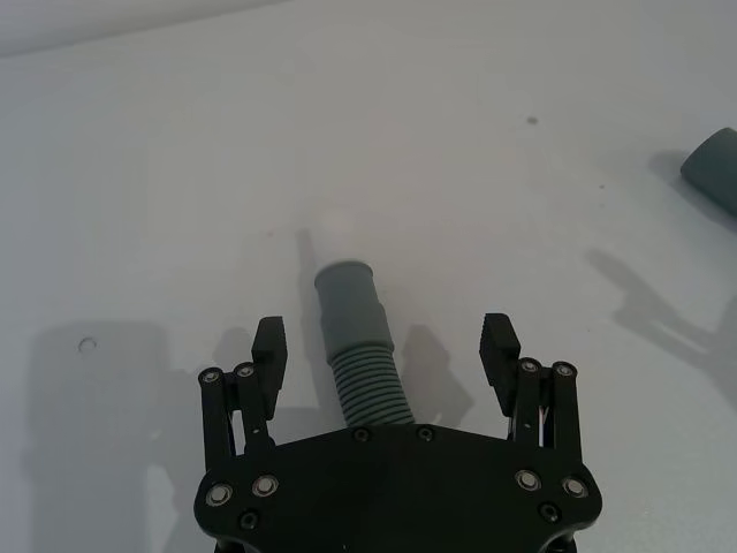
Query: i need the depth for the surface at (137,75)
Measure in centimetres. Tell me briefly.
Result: Depth: 22.2 cm.
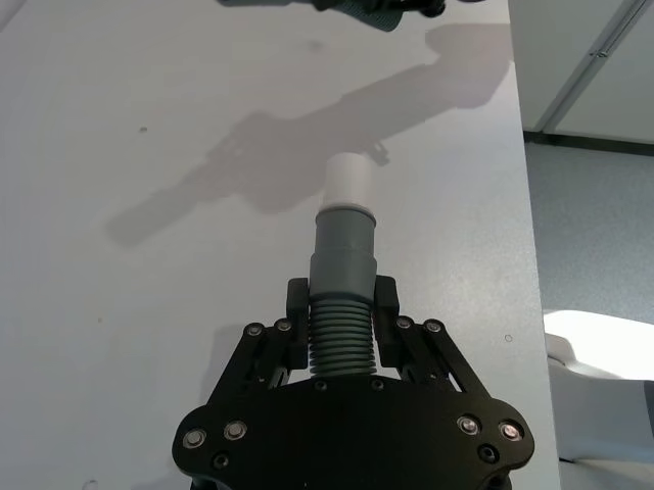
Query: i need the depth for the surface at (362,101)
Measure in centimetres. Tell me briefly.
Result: Depth: 35.3 cm.
